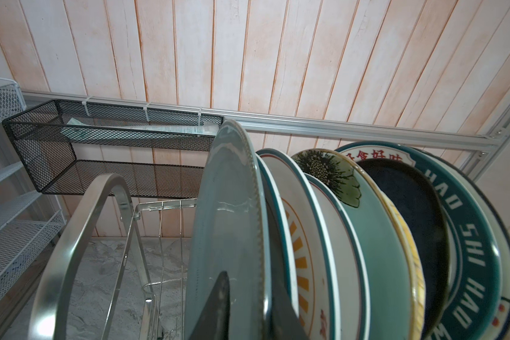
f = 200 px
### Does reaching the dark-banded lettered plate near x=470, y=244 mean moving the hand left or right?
right

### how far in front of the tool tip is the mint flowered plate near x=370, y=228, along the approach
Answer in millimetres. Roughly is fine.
48

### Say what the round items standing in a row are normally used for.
Serving food

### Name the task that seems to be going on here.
Handling plates in a dish rack

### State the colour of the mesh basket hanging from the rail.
The mesh basket is black.

